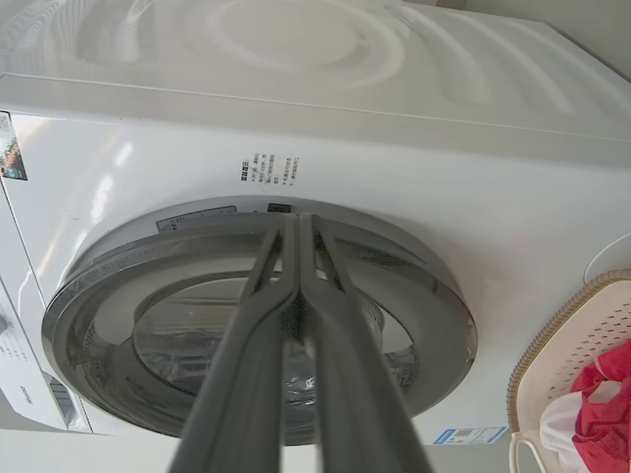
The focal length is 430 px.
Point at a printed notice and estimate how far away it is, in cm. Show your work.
Location: (268, 169)
Edge pixels: (241, 166), (297, 172)
Size in the image = sqrt((297 - 241)^2 + (172 - 166)^2) = 56 px
Real size ≈ 4.9 cm
Depth = focal length * real size / size in the image = 430 * 4.9 / 56 = 37.6 cm
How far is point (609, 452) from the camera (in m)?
0.441
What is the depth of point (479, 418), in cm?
65.9
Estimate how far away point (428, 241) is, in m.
0.431
